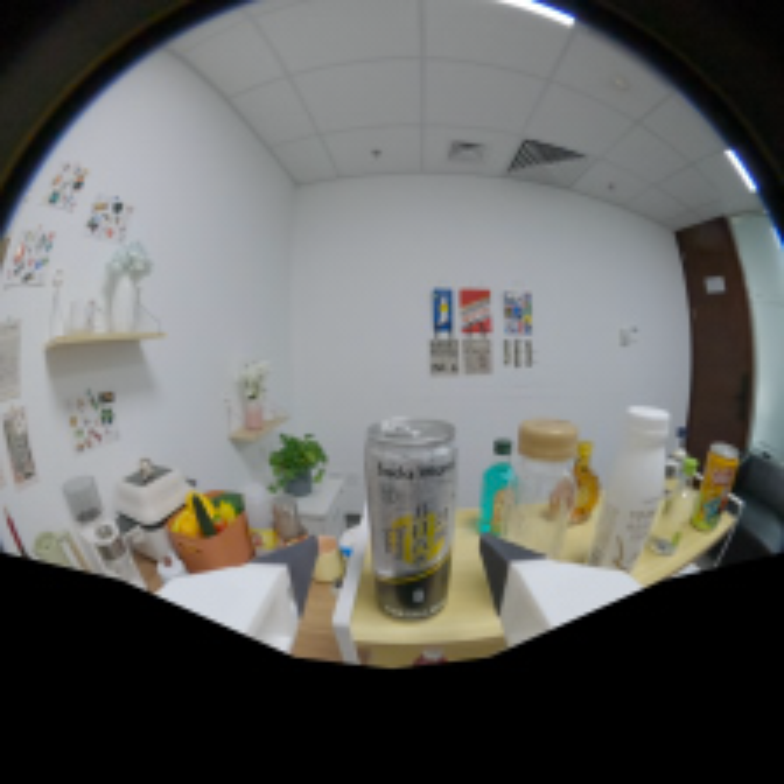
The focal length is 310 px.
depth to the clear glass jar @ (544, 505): 158 mm
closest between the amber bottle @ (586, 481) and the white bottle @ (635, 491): the white bottle
